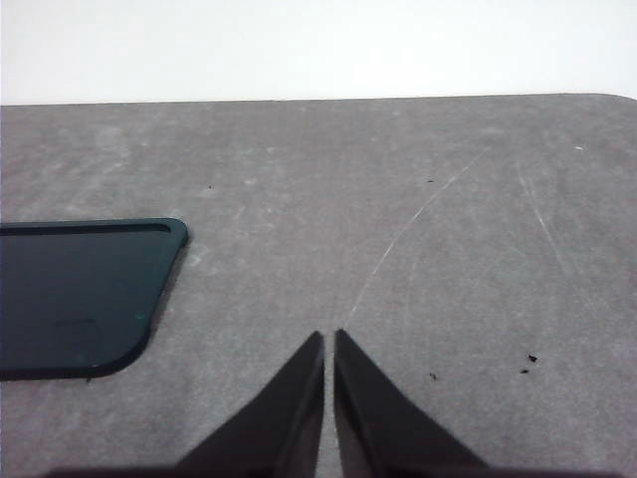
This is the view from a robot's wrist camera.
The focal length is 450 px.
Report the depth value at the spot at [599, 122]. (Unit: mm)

603mm

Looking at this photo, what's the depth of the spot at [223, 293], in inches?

12.4in

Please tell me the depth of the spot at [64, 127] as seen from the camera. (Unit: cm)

59.4cm

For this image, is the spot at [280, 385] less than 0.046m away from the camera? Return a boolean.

false

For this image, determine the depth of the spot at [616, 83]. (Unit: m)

0.696m

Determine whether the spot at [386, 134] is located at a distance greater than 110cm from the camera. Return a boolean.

false

